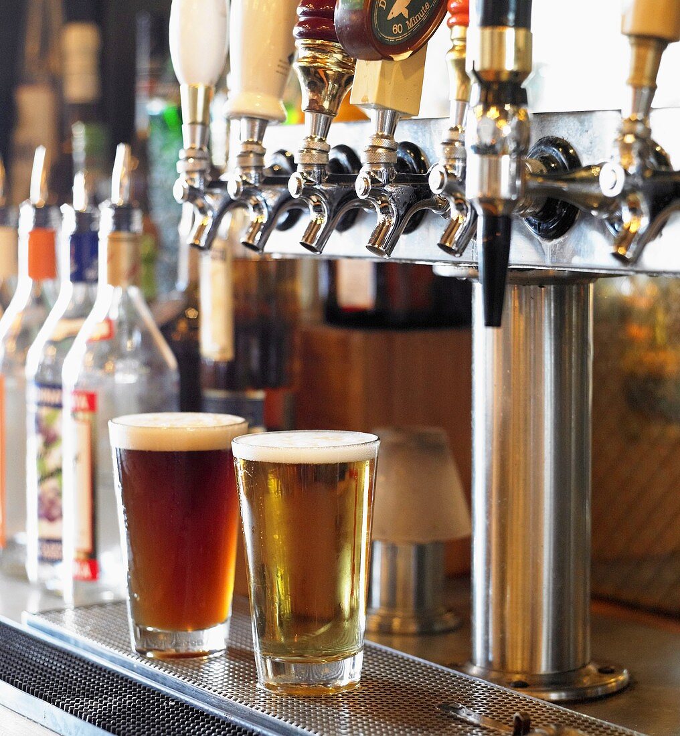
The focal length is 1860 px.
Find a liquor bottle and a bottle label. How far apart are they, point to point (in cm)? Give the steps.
Liquor bottle: pixel (106, 394), depth ≈ 141.1 cm
Bottle label: pixel (85, 484), depth ≈ 139.8 cm
Gap across the image ≈ 6.9 cm
Depth gap = 141.1 − 139.8 = 1.3 cm
Total distance = √(gap across the image² + depth gap²) = √(6.9² + 1.3²) = 7.0 cm
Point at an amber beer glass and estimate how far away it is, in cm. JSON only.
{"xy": [307, 553], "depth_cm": 106.7}
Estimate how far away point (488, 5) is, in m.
0.938
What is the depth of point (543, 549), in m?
1.133
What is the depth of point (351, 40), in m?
1.019
